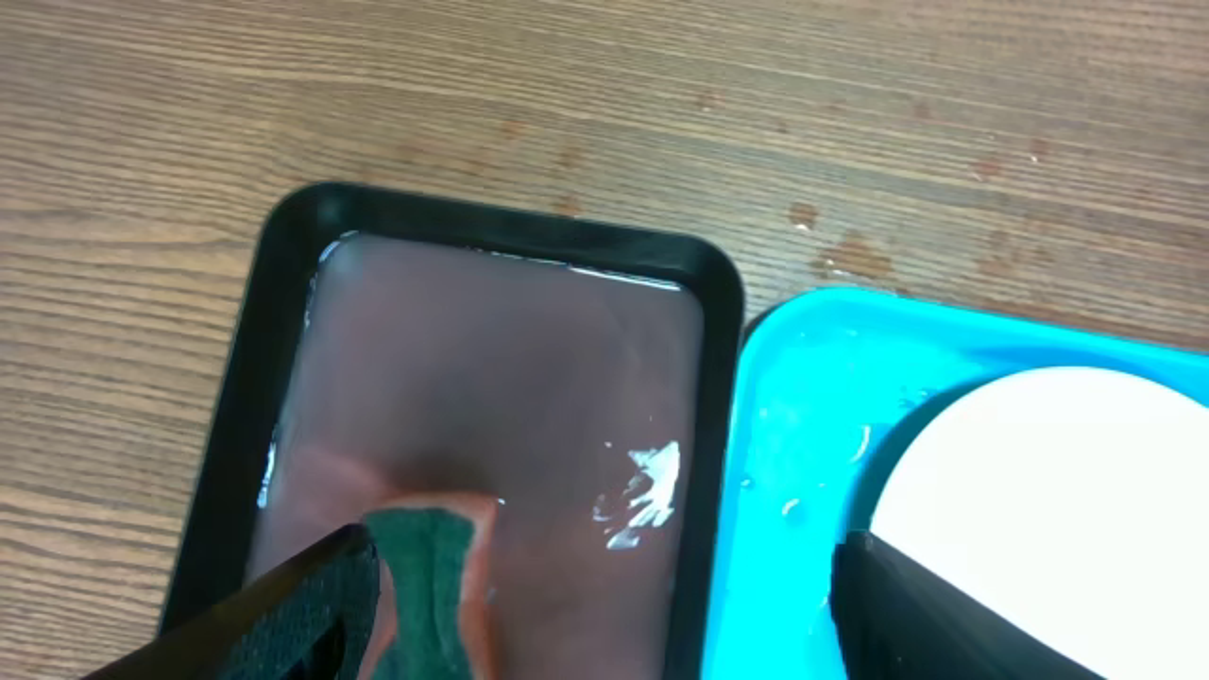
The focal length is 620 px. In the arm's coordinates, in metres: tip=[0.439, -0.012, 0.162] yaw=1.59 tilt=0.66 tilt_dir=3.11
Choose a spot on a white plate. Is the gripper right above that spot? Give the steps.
White plate: pixel (1043, 501)
Going straight down, the gripper lands at: (587, 501)
Offset right in the picture ≈ 0.192 m
Offset up in the picture ≈ 0.000 m
Picture right, in the arm's axes = (cos(yaw), sin(yaw)) = (cos(1.59), sin(1.59)) = (-0.019, 1.000)
Picture up, in the arm's axes = (-sin(yaw), cos(yaw)) = (-1.000, -0.019)
Move = offset right × picture right + offset up × picture up = 0.192 × (-0.019, 1.000) + 0.000 × (-1.000, -0.019) = (-0.004, 0.192) m
Target = tip + move = (0.439, -0.012) + (-0.004, 0.192) = (0.435, 0.180) m
Distance to move = √((-0.004)² + 0.192²) = 0.192 m
Lined up (within 0.02 m)? 0.192 ≥ 0.02, so no
